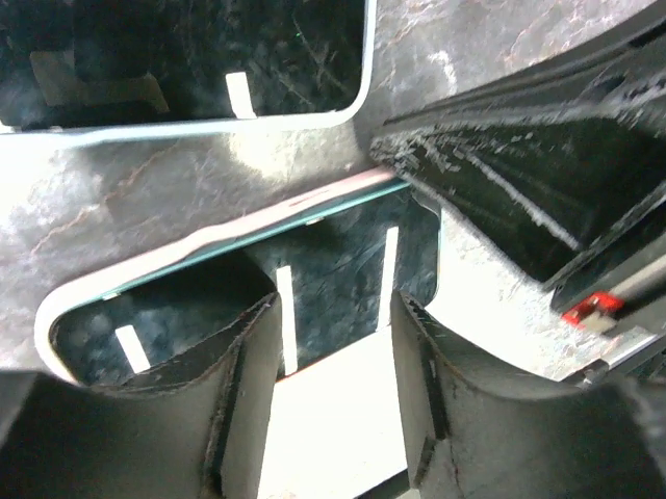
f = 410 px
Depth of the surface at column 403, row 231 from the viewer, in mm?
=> 175 mm.
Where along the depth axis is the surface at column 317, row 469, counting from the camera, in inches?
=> 9.1 in.
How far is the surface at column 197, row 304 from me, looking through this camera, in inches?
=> 5.6 in.
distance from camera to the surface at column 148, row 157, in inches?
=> 4.9 in.
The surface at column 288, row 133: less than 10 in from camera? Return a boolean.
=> True
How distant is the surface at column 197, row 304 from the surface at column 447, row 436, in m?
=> 0.100 m.
